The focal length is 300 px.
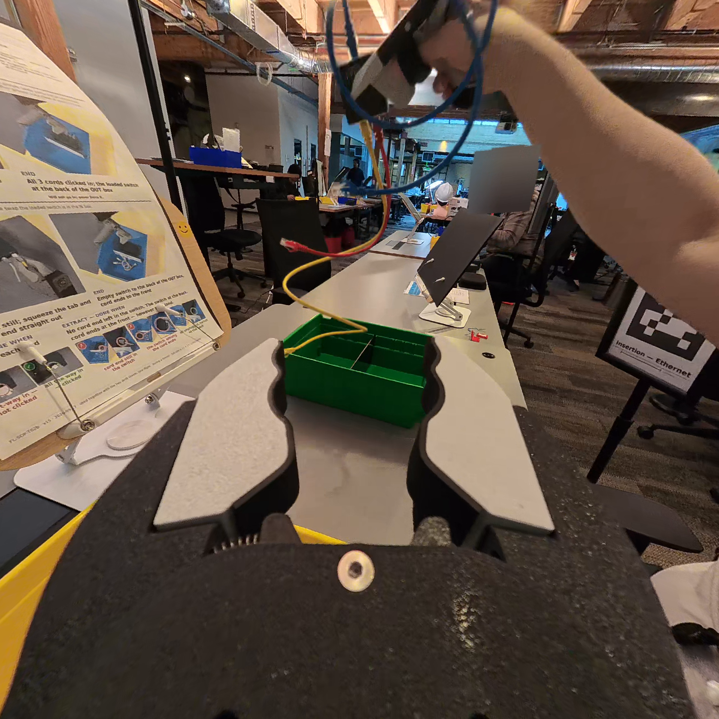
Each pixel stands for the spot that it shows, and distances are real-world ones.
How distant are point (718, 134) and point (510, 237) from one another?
5679mm

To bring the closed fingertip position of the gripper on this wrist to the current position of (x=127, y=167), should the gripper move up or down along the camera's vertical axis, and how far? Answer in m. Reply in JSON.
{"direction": "up", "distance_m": 0.239}

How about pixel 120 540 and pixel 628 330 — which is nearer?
pixel 120 540

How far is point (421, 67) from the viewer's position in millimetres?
322

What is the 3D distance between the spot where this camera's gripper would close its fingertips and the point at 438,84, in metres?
0.372

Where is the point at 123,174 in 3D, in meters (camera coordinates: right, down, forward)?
(-0.299, -0.234, 0.383)

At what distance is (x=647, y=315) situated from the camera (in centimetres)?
73.8

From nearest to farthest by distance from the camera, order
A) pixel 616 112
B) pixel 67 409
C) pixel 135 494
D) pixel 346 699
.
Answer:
pixel 346 699
pixel 135 494
pixel 616 112
pixel 67 409

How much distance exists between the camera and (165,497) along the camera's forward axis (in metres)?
0.064

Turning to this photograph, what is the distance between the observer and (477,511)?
0.062 meters

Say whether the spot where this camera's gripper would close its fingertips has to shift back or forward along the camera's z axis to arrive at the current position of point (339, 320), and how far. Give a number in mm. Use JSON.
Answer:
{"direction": "forward", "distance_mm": 548}

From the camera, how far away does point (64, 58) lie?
2.000 metres

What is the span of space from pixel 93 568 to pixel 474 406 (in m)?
0.091

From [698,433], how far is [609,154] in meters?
2.042

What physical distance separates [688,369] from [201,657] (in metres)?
0.981

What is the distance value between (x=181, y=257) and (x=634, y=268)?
1.852 ft

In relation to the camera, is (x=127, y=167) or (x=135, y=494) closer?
(x=135, y=494)

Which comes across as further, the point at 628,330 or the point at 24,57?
the point at 628,330

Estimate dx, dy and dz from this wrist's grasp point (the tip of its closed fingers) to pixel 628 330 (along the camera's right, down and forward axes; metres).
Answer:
(0.699, -0.067, 0.640)

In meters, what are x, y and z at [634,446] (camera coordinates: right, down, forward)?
(1.463, 0.462, 1.607)

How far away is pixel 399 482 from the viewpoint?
44.8cm

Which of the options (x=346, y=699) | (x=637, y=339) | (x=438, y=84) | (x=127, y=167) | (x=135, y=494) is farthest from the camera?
(x=637, y=339)

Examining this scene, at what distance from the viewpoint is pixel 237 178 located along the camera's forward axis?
7.505 ft

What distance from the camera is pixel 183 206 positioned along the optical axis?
14.502 ft

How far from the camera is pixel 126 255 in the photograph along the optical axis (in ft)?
1.224

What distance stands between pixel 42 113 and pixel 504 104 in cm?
380.3

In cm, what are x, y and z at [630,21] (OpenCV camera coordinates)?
(344.1, -429.1, 382.5)
